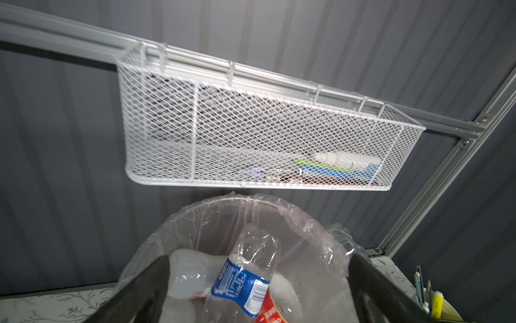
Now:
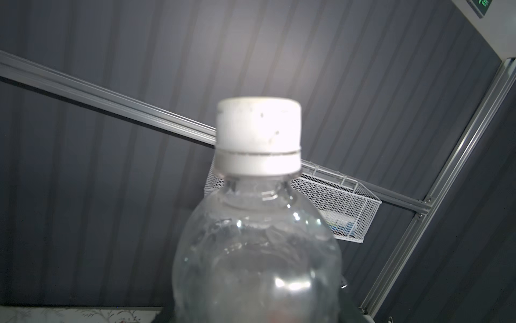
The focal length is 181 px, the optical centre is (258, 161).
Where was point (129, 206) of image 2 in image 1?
[56, 180]
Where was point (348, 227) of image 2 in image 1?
[368, 171]
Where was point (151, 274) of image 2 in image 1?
[127, 249]
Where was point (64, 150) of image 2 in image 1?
out of view
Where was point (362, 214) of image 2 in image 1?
[393, 150]
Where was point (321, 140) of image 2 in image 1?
[326, 40]
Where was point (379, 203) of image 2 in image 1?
[422, 129]
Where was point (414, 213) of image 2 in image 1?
[458, 140]
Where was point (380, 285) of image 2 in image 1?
[403, 225]
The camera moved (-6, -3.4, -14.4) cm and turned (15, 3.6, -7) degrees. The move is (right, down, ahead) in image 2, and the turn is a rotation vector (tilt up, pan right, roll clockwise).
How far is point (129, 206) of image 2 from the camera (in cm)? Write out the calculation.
Match in image 1: (56, 180)
Lens distortion: small
With the camera's turn undone = (56, 180) rotated by (-15, -3.6, 7) degrees = (14, 204)
Shift in x = 14 - 129 = -115 px
Pixels from centre = 14 - 258 = -244 px
Depth = (focal length * move right - pixels from centre * move ahead) / shift = (181 * (-6) - (-244) * (-14.4)) / (-115) = (-1086 - 3513.6) / (-115) = -4599.6 / (-115) = 40.0 cm
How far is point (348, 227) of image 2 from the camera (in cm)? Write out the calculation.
Match in image 1: (368, 171)
Lens distortion: small
With the camera's turn undone = (368, 171) rotated by (-15, -3.6, 7) degrees = (354, 232)
Shift in x = 354 - 348 = 6 px, too small to triangulate
Depth ≈ 42.9 cm
